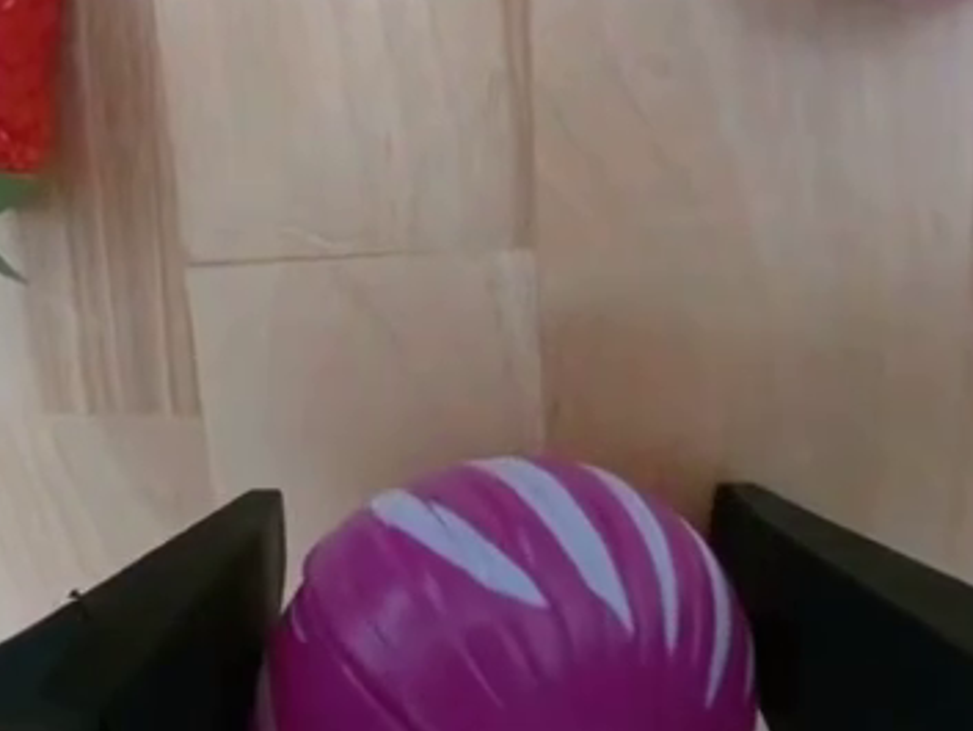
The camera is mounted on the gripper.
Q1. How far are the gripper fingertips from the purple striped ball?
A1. 3.4 cm

